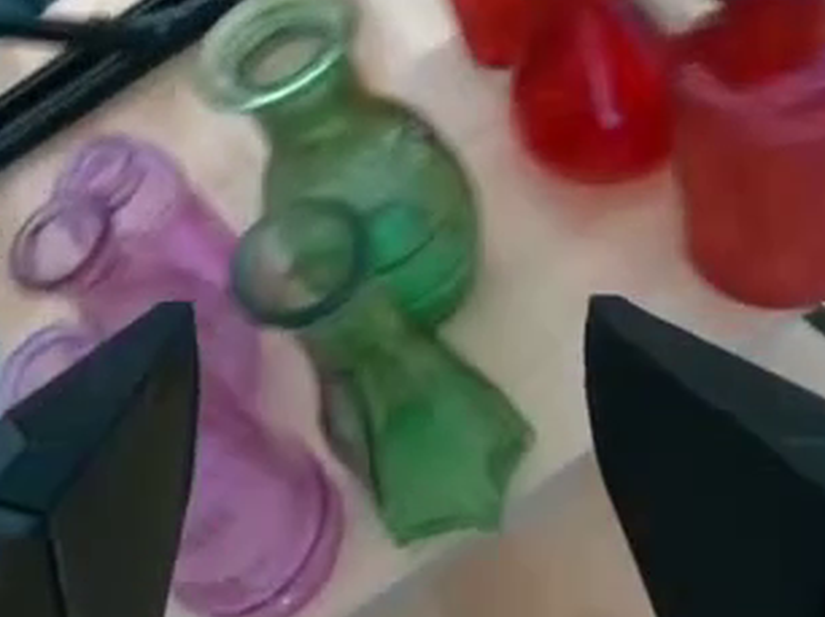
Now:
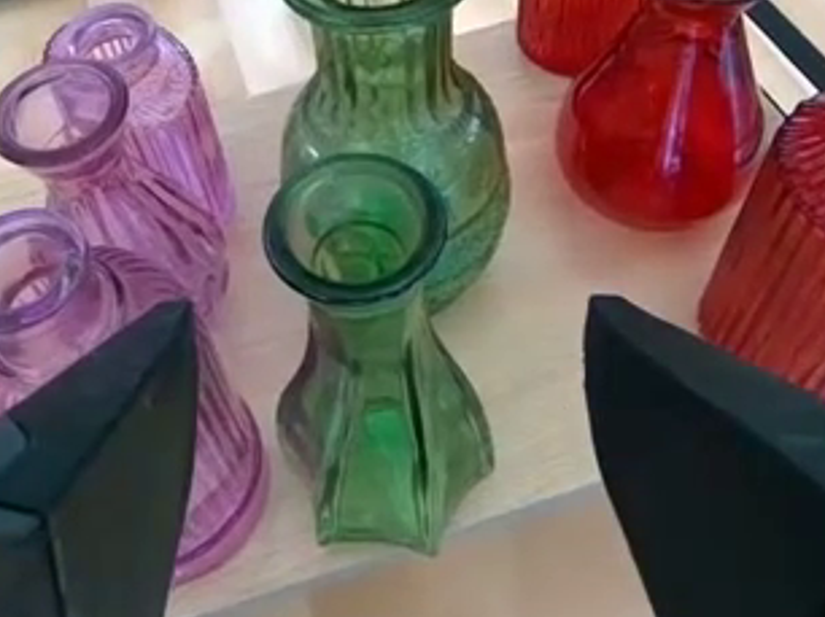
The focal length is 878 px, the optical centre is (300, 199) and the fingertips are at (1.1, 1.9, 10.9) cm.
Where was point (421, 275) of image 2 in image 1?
[359, 285]
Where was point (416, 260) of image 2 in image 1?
[353, 274]
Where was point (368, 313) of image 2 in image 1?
[332, 330]
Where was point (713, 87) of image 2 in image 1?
[619, 43]
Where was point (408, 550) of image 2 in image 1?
[476, 532]
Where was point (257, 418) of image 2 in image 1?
[314, 450]
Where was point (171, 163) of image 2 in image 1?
[180, 253]
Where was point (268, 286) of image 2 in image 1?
[271, 334]
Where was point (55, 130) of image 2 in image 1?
[71, 257]
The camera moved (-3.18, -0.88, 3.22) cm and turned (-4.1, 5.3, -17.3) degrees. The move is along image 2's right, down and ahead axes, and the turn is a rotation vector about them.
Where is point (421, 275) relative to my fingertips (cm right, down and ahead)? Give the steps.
In image 1: (359, 285)
Lens distortion: small
With the camera's turn undone = (359, 285) rotated by (4.1, -5.3, 17.3) degrees = (260, 224)
Parallax in x = 260 - 421 = -161 px
Pixels from centre = 260 - 300 = -40 px
Depth = (focal length * move right - pixels from centre * move ahead) / parallax = (878 * (-3.18) - (-40) * 3.22) / (-161) = (-2792.04 - (-128.8)) / (-161) = -2663.24 / (-161) = 16.5 cm
Right of the camera = (x - centre x) * depth / focal length = (421 - 300) * 16.5 / 878 = 2.3 cm
Down from the camera = (y - centre y) * depth / focal length = (275 - 199) * 16.5 / 878 = 1.4 cm
Offset = (right, down, depth) - fingertips = (2.3, 1.4, 16.5) - (1.1, 1.9, 10.9) = (1.2, -0.5, 5.6) cm
Would closing now pinch that exact spot? no
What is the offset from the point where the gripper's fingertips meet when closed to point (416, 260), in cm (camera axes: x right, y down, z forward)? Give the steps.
In image 1: (353, 274)
Lens distortion: small
With the camera's turn undone = (353, 274) rotated by (4.1, -5.3, 17.3) degrees = (258, 212)
Parallax in x = 258 - 416 = -158 px
Pixels from centre = 258 - 300 = -42 px
Depth = (focal length * move right - pixels from centre * move ahead) / parallax = (878 * (-3.18) - (-42) * 3.22) / (-158) = (-2792.04 - (-135.24)) / (-158) = -2656.8 / (-158) = 16.8 cm
Right of the camera = (x - centre x) * depth / focal length = (416 - 300) * 16.8 / 878 = 2.2 cm
Down from the camera = (y - centre y) * depth / focal length = (260 - 199) * 16.8 / 878 = 1.2 cm
Offset = (right, down, depth) - fingertips = (2.2, 1.2, 16.8) - (1.1, 1.9, 10.9) = (1.1, -0.7, 5.9) cm
Would closing now pinch that exact spot? no
